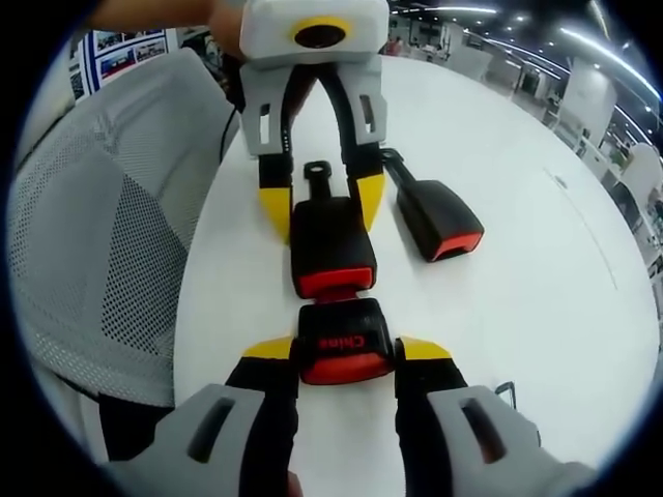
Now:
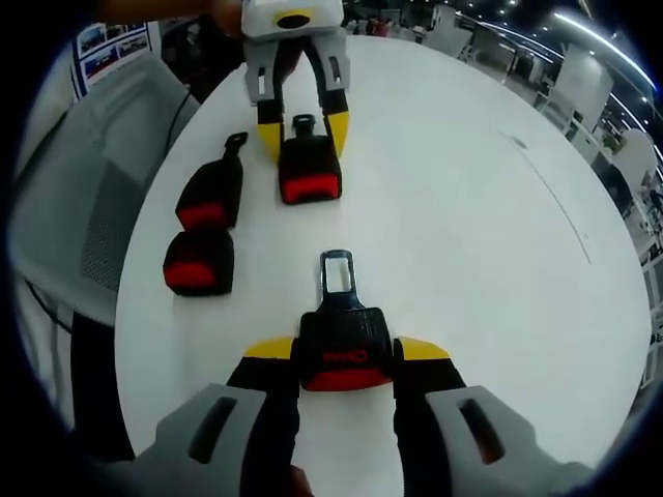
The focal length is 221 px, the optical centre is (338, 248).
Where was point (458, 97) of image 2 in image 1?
[504, 134]
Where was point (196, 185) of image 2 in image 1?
[312, 235]
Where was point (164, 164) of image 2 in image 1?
[215, 184]
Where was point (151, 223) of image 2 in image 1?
[216, 269]
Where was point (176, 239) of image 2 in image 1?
[304, 318]
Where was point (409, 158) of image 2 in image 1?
[497, 210]
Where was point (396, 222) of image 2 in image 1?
[506, 281]
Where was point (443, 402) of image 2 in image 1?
on the gripper
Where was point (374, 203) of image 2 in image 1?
[488, 262]
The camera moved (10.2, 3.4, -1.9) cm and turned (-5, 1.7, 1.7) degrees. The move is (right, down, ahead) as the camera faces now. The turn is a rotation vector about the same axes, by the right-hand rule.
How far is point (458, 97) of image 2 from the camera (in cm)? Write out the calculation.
Match in image 1: (504, 134)
Lens distortion: too large to triangulate
Estimated depth ≈ 36.9 cm
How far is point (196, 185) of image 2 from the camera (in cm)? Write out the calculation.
Match in image 1: (312, 235)
Lens distortion: too large to triangulate
Estimated depth ≈ 15.7 cm
